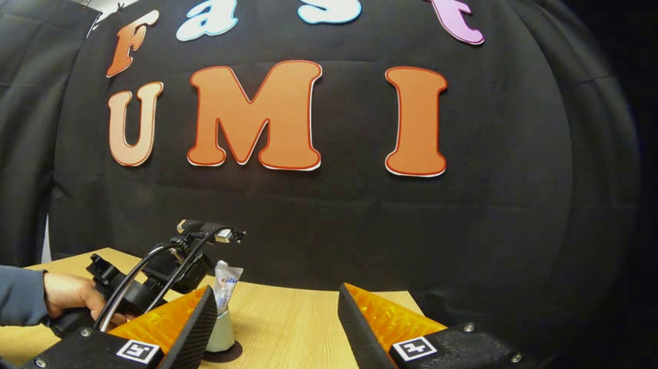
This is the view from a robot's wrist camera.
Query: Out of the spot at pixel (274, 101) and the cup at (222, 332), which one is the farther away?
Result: Out of the spot at pixel (274, 101) and the cup at (222, 332), the one further from the camera is the spot at pixel (274, 101).
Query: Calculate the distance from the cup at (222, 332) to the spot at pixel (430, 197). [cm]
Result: Between the cup at (222, 332) and the spot at pixel (430, 197), the distance is 53.7 cm.
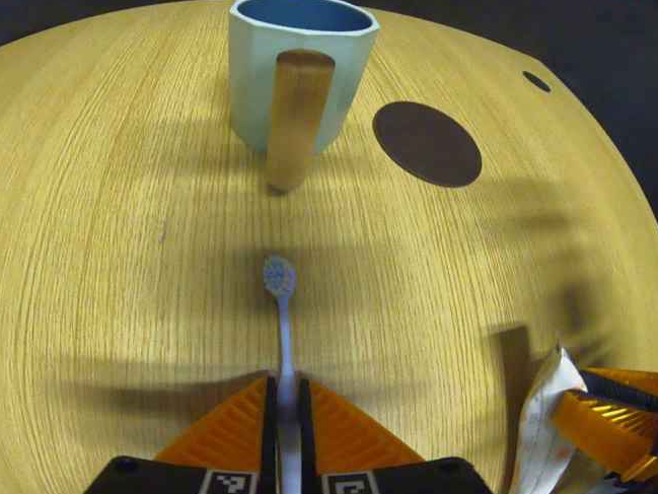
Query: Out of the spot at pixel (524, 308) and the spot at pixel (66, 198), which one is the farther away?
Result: Out of the spot at pixel (524, 308) and the spot at pixel (66, 198), the one further from the camera is the spot at pixel (524, 308).
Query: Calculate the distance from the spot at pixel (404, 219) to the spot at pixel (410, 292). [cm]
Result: Between the spot at pixel (404, 219) and the spot at pixel (410, 292), the distance is 5.6 cm.
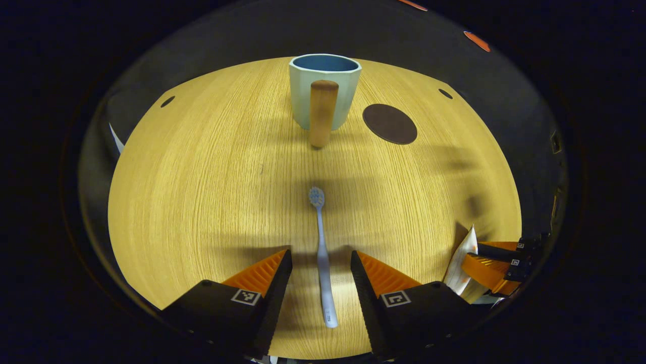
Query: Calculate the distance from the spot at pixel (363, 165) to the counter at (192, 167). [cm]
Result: Between the spot at pixel (363, 165) and the counter at (192, 167), the distance is 26.2 cm.
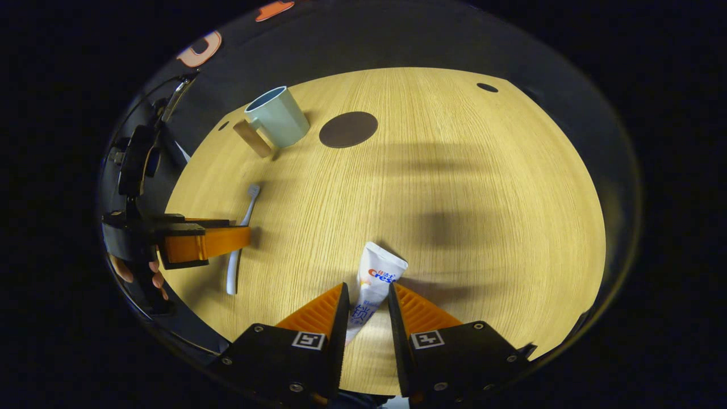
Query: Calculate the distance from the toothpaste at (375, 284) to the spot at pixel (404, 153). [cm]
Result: Between the toothpaste at (375, 284) and the spot at pixel (404, 153), the distance is 16.8 cm.
